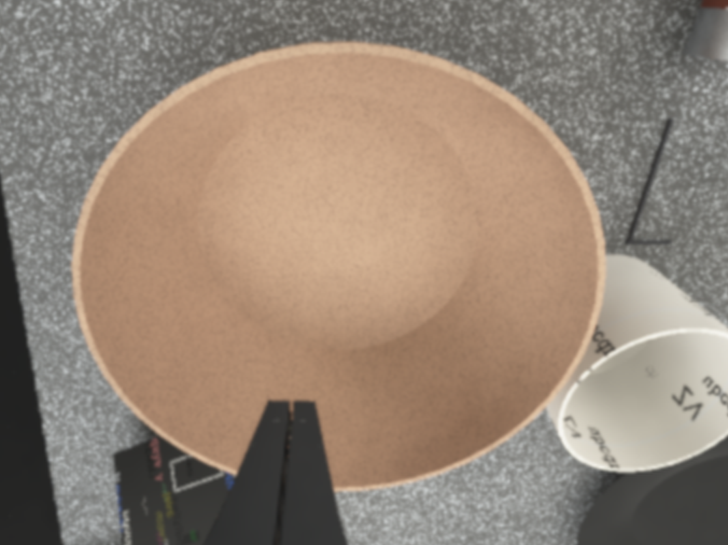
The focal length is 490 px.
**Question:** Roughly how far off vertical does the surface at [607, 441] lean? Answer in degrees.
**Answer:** 1

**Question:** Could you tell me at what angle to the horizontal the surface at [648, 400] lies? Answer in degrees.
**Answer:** 89

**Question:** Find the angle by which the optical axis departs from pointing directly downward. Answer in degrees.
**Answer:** 30

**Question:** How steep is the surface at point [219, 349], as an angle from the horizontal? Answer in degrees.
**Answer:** 65

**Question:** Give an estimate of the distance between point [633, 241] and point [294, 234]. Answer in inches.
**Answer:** 7.1

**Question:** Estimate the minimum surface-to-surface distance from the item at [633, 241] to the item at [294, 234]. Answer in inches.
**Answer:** 2.8

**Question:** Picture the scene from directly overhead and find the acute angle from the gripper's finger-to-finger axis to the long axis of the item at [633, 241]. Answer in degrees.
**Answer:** 89

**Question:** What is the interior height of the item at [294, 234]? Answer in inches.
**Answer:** 3.0

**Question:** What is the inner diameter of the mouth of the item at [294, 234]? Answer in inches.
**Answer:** 7.6

